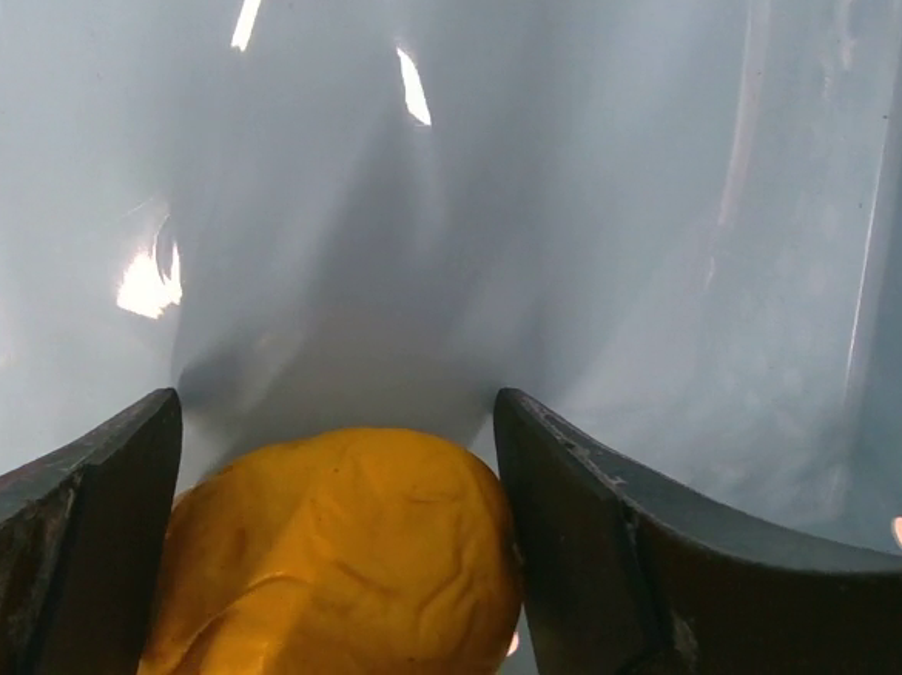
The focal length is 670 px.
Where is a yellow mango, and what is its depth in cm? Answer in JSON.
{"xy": [343, 554], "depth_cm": 10.3}
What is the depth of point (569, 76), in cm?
12.0
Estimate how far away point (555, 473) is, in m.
0.105
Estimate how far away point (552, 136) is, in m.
0.124
